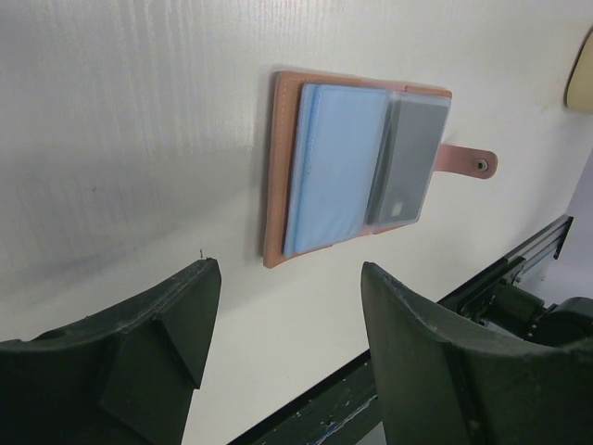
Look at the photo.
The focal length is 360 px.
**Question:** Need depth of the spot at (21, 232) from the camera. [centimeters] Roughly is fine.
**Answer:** About 13cm

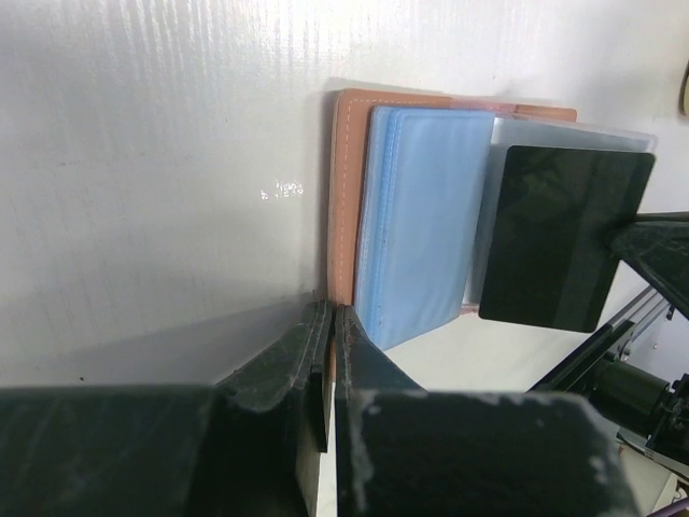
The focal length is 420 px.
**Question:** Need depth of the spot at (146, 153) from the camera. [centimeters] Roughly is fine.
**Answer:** About 10cm

